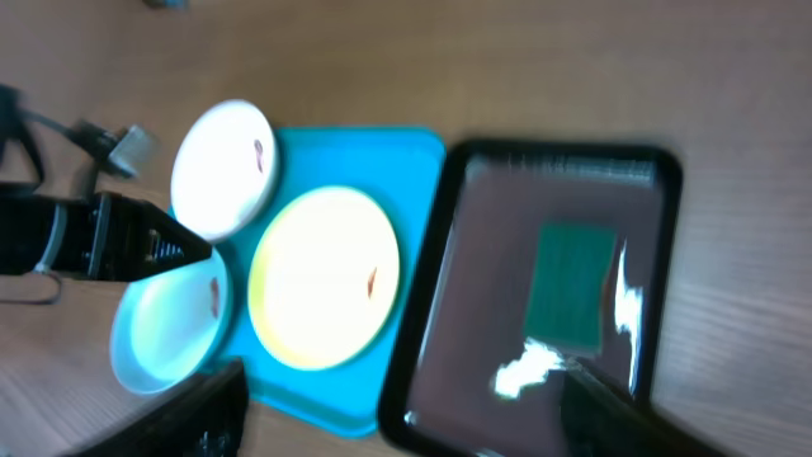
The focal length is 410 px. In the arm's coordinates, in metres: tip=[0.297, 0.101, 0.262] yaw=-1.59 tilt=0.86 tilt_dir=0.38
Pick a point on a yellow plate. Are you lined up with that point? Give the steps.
Yellow plate: pixel (325, 265)
Spot straight below the gripper: (542, 377)
Error right in the picture ≈ -0.211 m
Error up in the picture ≈ 0.110 m
Picture right, in the arm's axes = (cos(yaw), sin(yaw)) = (cos(-1.59), sin(-1.59)) = (-0.019, -1.000)
Picture up, in the arm's axes = (-sin(yaw), cos(yaw)) = (1.000, -0.019)
Move = error right · picture right + error up · picture up = -0.211 · (-0.019, -1.000) + 0.110 · (1.000, -0.019) = (0.114, 0.209) m
New position = tip + move = (0.297, 0.101) + (0.114, 0.209) = (0.411, 0.310) m
Distance to move = √(0.114² + 0.209²) = 0.238 m
Lined up (within 0.02 m)? 0.238 ≥ 0.02, so no
